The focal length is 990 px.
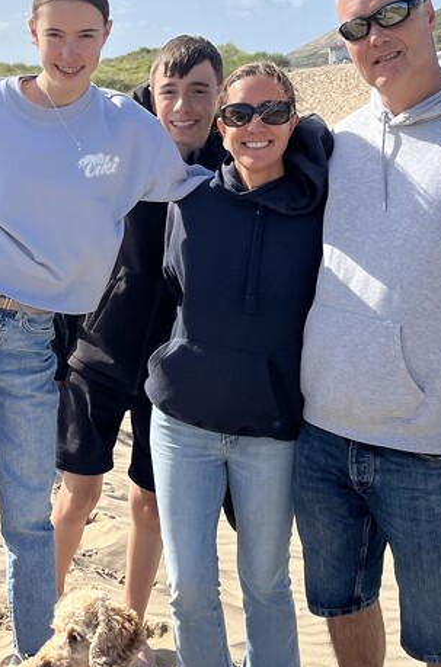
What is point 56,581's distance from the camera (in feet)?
11.8

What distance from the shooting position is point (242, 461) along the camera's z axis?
3328mm

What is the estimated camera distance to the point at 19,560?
3.48 metres

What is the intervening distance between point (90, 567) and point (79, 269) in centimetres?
238

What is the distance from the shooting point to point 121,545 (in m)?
5.51

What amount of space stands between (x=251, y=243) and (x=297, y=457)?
2.36 feet

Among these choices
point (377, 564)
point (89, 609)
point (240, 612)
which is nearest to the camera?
point (89, 609)

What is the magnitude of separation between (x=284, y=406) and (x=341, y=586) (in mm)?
647

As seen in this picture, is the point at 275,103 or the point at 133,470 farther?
the point at 133,470

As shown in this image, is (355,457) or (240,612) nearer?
(355,457)

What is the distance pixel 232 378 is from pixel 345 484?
49 centimetres

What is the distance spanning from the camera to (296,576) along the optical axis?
5.88 metres

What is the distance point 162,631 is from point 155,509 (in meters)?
1.04

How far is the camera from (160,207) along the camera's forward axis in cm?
366

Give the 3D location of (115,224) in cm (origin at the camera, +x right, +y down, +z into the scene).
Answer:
(-36, -37, 333)

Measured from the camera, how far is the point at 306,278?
127 inches

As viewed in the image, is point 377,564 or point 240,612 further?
point 240,612

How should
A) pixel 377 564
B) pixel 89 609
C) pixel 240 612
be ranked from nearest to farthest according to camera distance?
pixel 89 609 < pixel 377 564 < pixel 240 612

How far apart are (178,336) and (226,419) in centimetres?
34

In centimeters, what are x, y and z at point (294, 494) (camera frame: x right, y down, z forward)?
(24, 53, 334)

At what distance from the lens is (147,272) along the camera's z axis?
3654mm

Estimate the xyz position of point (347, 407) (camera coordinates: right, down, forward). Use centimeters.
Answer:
(38, 22, 304)

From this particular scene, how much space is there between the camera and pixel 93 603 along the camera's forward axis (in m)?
2.89
